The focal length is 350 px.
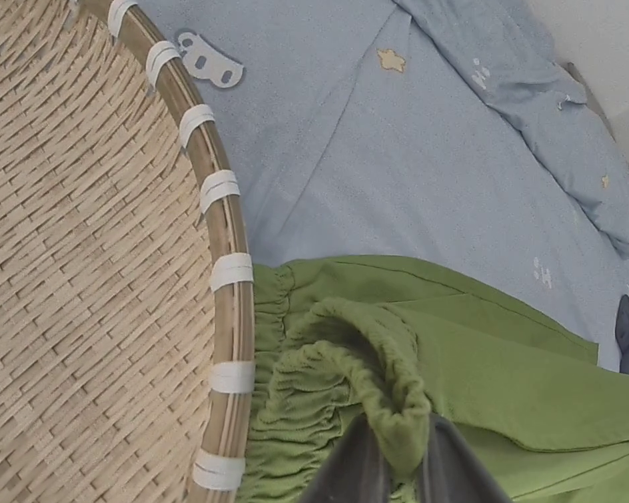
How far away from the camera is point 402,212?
26.1 cm

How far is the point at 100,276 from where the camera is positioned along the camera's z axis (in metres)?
0.140

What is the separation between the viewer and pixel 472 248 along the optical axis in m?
0.297

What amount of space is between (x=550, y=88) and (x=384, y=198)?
452 millimetres

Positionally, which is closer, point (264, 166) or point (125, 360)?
point (125, 360)

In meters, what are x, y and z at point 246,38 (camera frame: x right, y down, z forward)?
(-0.055, -0.150, 0.226)

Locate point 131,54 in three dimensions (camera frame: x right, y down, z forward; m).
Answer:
(-0.074, -0.073, 0.119)

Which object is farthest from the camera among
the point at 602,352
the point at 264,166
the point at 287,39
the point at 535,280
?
the point at 602,352

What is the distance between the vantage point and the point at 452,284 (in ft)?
0.819

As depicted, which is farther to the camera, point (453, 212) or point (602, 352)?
point (602, 352)

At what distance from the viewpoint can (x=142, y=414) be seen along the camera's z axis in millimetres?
124

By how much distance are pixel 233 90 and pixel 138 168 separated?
0.327 feet

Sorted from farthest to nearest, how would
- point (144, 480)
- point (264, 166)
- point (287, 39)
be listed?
point (287, 39), point (264, 166), point (144, 480)

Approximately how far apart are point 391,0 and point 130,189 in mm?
393

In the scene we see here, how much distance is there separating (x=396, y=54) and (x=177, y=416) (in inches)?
14.14

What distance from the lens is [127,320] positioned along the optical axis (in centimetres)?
13.7

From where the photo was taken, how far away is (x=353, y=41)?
0.952 feet

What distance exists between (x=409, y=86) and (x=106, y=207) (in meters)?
0.293

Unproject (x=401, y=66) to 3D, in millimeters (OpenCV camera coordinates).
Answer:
(83, -192, 321)

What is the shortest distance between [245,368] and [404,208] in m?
0.202

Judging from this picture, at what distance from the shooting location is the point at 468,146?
0.347 m

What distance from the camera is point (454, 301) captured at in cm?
24.6

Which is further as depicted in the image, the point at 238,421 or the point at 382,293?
the point at 382,293
